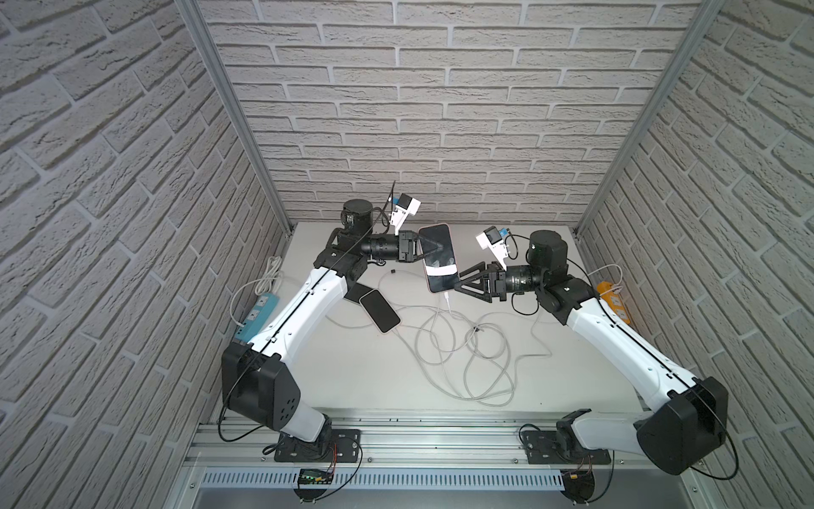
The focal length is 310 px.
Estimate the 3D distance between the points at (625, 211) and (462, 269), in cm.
68.7
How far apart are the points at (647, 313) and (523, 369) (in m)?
0.401
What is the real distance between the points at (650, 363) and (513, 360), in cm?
47.8
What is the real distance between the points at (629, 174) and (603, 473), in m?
0.856
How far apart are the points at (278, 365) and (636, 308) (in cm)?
100.9
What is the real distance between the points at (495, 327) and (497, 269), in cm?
39.3
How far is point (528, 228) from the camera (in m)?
1.249
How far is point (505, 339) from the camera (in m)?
0.926
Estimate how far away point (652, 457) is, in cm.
45.0
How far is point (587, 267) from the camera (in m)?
1.147
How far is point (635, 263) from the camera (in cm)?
94.6
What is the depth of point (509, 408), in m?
0.812
